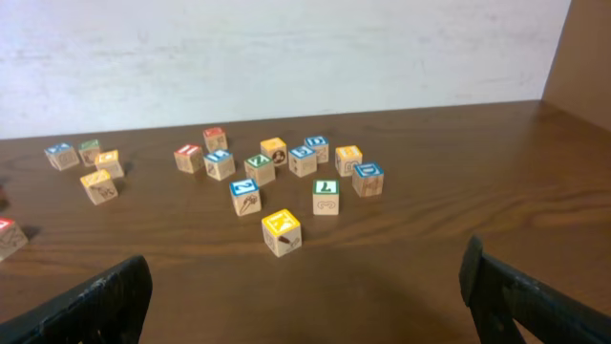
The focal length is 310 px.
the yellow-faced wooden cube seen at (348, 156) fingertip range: 33.7 cm
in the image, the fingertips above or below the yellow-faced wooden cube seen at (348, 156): below
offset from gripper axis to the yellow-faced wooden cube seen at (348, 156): right 6.1 cm / down 8.6 cm
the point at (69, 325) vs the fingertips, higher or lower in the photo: lower
